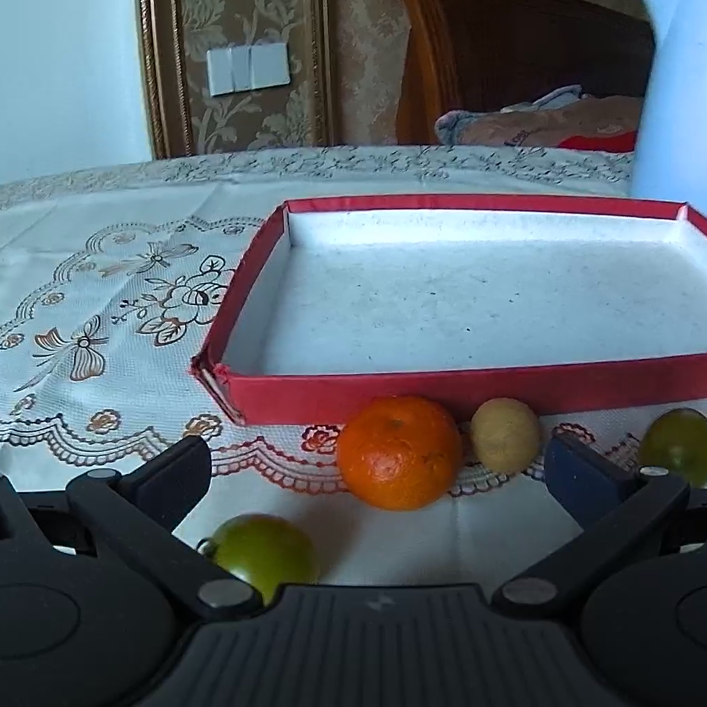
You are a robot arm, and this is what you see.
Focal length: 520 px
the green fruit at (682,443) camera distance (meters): 0.160
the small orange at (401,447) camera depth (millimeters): 165
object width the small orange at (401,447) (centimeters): 4.3
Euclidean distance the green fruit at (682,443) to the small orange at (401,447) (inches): 4.0
